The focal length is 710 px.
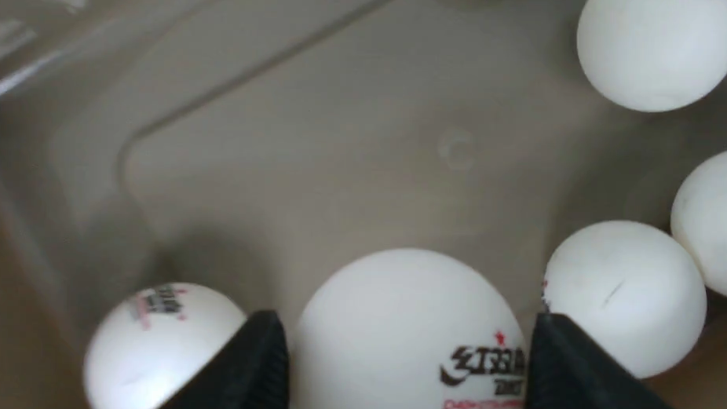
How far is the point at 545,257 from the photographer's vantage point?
199mm

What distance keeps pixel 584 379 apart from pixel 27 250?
16.2 cm

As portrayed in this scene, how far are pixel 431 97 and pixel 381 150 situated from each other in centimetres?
2.1

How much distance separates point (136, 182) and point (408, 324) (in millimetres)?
118

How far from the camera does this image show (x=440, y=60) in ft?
0.654

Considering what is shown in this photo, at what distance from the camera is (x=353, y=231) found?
0.651 ft

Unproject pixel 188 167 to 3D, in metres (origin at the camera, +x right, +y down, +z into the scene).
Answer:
(-0.048, -0.010, 0.198)

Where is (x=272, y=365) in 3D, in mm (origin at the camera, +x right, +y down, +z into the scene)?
(-13, 23, 103)

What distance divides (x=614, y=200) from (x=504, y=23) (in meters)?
0.060

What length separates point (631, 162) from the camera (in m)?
0.200

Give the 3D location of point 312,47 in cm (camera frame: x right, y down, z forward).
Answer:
(-1.4, -4.4, 19.9)

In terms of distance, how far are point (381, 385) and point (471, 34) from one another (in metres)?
0.126

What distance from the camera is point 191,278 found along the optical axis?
198 mm

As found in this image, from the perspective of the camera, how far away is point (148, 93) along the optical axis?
200 mm

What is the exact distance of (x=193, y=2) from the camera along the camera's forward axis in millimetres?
199

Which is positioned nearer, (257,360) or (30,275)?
(257,360)

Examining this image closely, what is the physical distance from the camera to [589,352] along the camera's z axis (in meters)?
0.098

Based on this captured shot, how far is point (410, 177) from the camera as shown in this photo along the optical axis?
19.9 cm

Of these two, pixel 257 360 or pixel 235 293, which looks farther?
pixel 235 293
